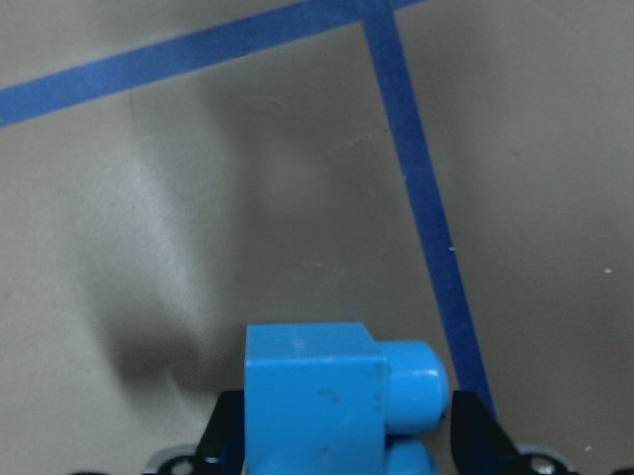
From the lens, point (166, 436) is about 15.3 centimeters away.
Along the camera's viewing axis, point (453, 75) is 14.7 centimeters out.
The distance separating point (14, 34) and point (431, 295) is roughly 14.7 centimeters.
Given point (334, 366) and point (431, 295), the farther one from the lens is point (431, 295).
